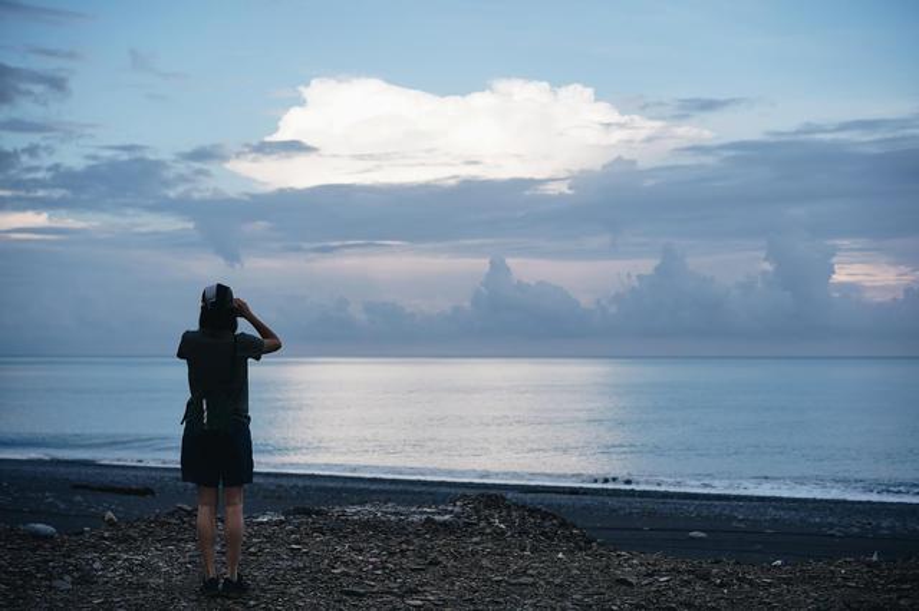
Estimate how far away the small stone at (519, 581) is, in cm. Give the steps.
Edge pixels: (507, 582), (535, 581)
Physical size ≈ 31.9 cm
Apparent size = sqrt((535 - 507)^2 + (582 - 581)^2) = 28 px
Focal length ≈ 910 px
Distance = focal length * physical size / apparent size = 910 * 31.9 / 28 = 1036.8 cm
